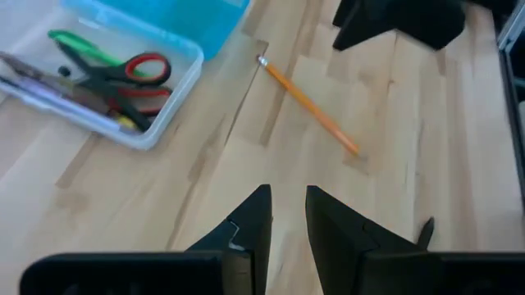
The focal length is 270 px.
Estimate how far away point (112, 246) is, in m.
0.236
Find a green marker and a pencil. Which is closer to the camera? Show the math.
Green marker: pixel (78, 44), depth ≈ 30.5 cm
Pencil: pixel (308, 105), depth ≈ 34.5 cm
Depths: 30.5 < 34.5
Closer to the camera: green marker
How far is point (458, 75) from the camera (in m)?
0.410
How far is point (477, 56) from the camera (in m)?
0.439
